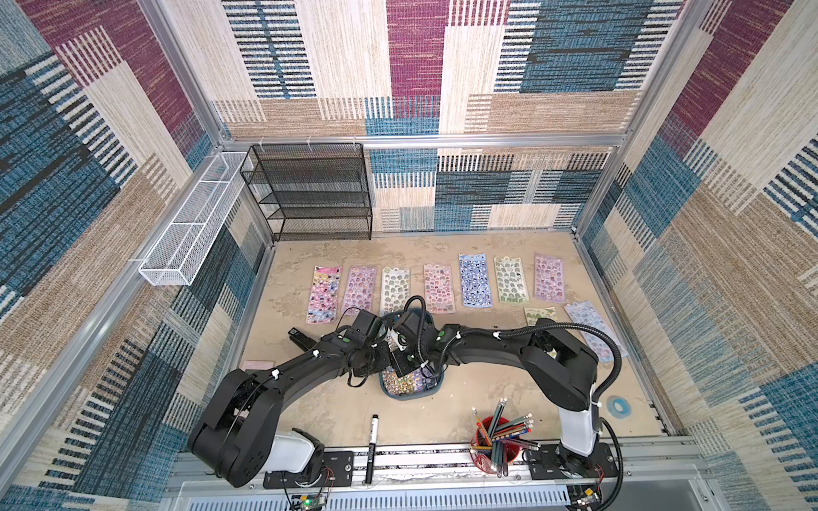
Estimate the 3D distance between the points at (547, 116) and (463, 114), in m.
0.24
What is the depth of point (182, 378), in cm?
79.4
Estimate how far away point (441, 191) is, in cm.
113.5
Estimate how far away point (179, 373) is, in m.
0.79
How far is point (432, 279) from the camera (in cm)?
109.7
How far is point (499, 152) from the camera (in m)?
1.02
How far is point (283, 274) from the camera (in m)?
1.12
